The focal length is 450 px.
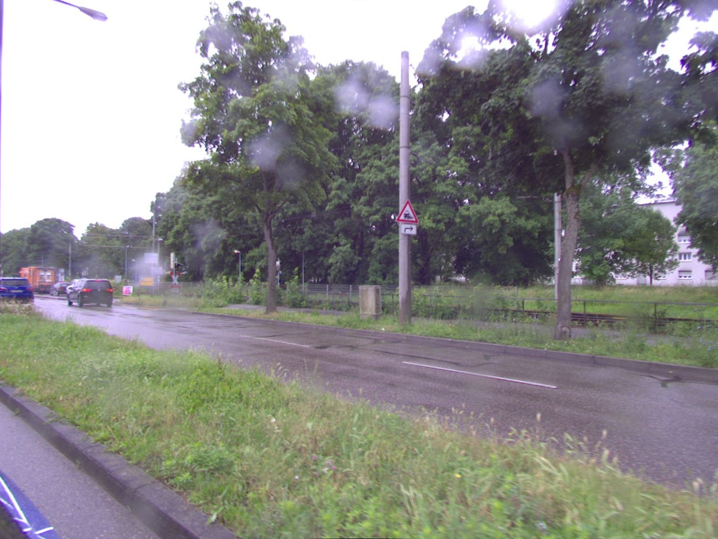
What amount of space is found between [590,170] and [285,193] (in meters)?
11.2

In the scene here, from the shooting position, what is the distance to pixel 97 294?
87.8 ft

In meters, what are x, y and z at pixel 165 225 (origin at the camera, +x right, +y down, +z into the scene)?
(-27.78, -6.11, 64.54)

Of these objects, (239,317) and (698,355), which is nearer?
(698,355)

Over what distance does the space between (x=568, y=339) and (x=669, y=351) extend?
1.99m

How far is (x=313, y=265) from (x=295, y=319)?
2163 cm

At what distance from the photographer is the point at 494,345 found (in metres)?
11.0

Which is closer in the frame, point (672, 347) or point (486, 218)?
point (672, 347)

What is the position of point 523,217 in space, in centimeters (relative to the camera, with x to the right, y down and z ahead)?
(1207, -373, 3281)

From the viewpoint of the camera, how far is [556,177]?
37.3ft

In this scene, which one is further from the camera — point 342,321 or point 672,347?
point 342,321

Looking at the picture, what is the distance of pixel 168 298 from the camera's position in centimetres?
3037

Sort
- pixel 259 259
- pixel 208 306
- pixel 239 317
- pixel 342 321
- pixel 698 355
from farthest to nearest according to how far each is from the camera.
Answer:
pixel 259 259 > pixel 208 306 > pixel 239 317 > pixel 342 321 > pixel 698 355

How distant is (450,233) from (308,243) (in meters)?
12.2

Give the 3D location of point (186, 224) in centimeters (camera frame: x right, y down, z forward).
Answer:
(-2221, -560, 5771)

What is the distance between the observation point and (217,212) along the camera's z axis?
170 ft

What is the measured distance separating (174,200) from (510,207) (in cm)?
5162

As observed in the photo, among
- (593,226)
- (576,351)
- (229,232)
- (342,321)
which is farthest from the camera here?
(229,232)

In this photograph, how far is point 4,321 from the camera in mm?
12017

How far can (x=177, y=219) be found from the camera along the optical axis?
198 ft

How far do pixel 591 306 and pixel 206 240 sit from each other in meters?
42.6

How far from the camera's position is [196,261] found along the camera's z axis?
6285cm

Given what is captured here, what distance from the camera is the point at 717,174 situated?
797 inches
